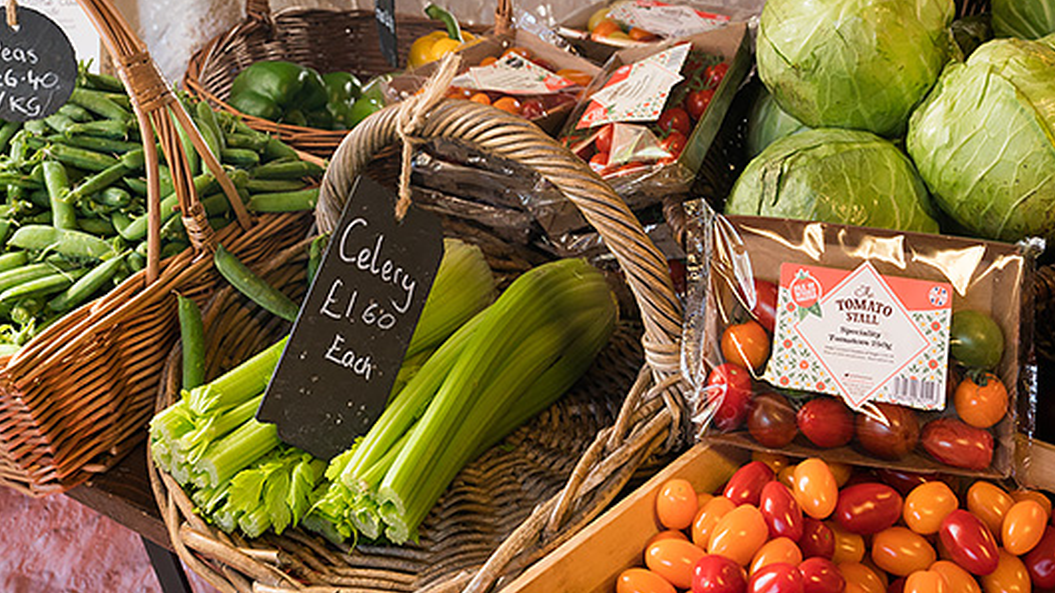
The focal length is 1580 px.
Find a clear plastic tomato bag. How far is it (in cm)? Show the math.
Position in the image: (858, 345)
Opposite edges: (687, 305), (1034, 385)
Span in pixels = sqrt((1034 - 687)^2 + (385 - 305)^2) = 356 px
Physical span: about 20.8 cm
Depth = focal length * physical span / span in pixels = 1580 * 20.8 / 356 = 92.3 cm
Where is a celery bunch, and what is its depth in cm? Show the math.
Position in the image: (251, 446)
Opposite edges: (188, 490), (490, 271)
Span in pixels = sqrt((490 - 188)^2 + (490 - 271)^2) = 373 px
Physical span: about 24.4 cm
Depth = focal length * physical span / span in pixels = 1580 * 24.4 / 373 = 103.4 cm
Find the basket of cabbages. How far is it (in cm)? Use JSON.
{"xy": [986, 70], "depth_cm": 99.6}
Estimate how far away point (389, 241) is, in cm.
102.5
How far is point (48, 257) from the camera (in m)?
1.20
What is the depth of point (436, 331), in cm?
115.4
